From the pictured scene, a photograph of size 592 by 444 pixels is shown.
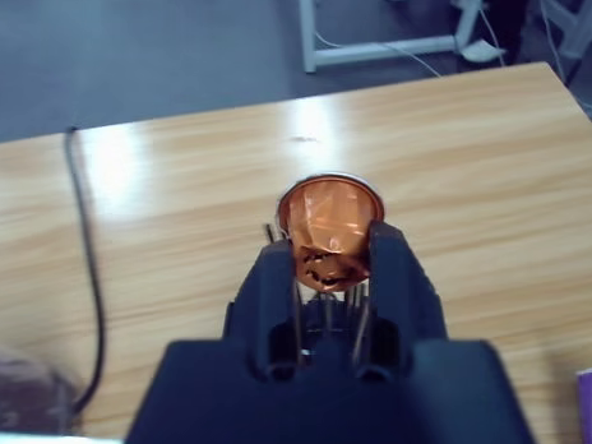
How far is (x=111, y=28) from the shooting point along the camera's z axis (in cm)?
210.2

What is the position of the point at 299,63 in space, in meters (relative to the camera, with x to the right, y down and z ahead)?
(0.019, -0.738, 1.840)

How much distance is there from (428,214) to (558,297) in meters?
0.15

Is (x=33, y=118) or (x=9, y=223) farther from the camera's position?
(x=33, y=118)

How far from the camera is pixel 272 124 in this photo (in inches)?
20.27

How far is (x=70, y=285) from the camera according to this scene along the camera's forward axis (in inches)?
16.05

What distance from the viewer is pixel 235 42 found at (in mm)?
1959

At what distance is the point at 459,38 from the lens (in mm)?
1711

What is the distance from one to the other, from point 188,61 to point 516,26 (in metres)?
1.48

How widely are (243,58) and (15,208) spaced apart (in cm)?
160.6

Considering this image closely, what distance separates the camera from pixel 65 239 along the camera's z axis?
0.44 metres

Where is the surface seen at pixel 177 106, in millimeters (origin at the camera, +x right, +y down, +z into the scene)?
(-504, -493, 1725)

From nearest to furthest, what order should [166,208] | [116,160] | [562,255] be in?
[562,255] < [166,208] < [116,160]

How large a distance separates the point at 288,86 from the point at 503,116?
1.37 metres

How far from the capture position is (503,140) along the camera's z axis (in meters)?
0.47

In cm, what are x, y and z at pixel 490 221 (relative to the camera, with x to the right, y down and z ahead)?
(21.7, -0.1, 40.8)

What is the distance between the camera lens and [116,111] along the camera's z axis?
1.74 m

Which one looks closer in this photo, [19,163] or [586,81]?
[19,163]

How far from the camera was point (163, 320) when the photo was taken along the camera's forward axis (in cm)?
37.7

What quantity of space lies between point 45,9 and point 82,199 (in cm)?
241.0

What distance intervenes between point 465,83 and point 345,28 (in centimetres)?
161.4

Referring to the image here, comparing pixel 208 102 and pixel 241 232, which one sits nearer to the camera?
pixel 241 232

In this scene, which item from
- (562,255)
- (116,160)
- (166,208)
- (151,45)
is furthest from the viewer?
(151,45)
